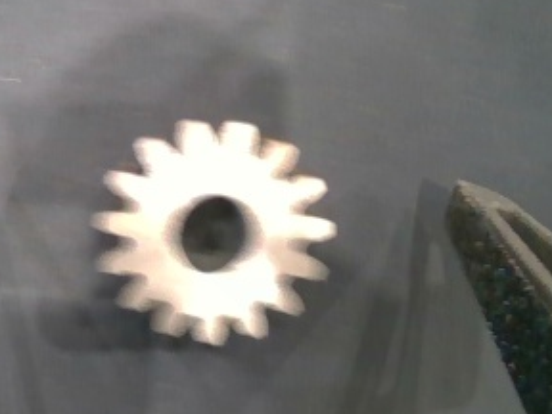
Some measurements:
1. From where the camera sits, does pixel (351, 294) lie nearer than pixel (23, 117)? Answer yes or no.
No
2. Say the depth of pixel (426, 22). (Unit: mm)
The depth is 142 mm.
3. Report the depth value at pixel (66, 75). (Unit: mm)
The camera is 128 mm from pixel (66, 75).
